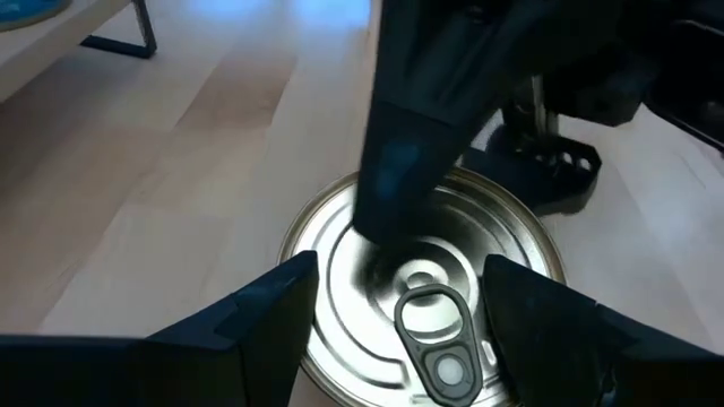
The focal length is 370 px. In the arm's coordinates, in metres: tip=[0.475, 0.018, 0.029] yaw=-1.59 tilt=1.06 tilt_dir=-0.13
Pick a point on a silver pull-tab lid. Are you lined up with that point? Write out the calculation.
Silver pull-tab lid: at (424, 282)
Spot straight below the gripper: (396, 275)
Offset right in the picture ≈ 0.008 m
Offset up in the picture ≈ -0.002 m
Picture right, in the arm's axes = (cos(yaw), sin(yaw)) = (cos(-1.59), sin(-1.59)) = (-0.019, -1.000)
Picture up, in the arm's axes = (-sin(yaw), cos(yaw)) = (1.000, -0.019)
Move = offset right * picture right + offset up * picture up = 0.008 * (-0.019, -1.000) + (-0.002) * (1.000, -0.019) = (-0.002, -0.008) m
Target = tip + move = (0.475, 0.018) + (-0.002, -0.008) = (0.473, 0.010) m
Distance to move = sqrt((-0.002)^2 + (-0.008)^2) = 0.008 m
Lined up (within 0.02 m)? 0.008 < 0.02, so yes
